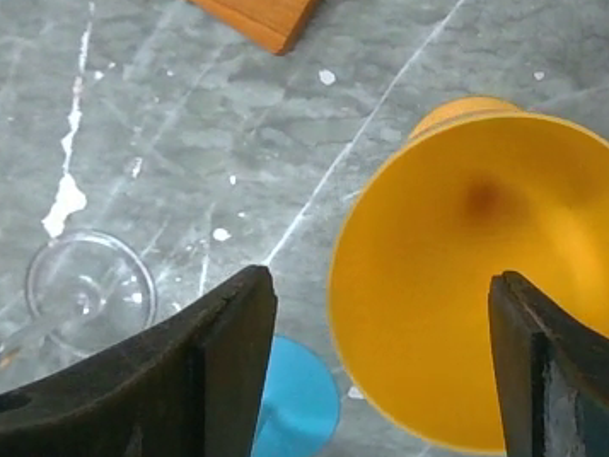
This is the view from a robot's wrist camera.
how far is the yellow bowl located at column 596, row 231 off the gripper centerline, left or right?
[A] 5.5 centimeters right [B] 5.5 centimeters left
A
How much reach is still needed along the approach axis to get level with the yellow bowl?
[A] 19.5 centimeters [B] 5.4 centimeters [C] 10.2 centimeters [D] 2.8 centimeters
D
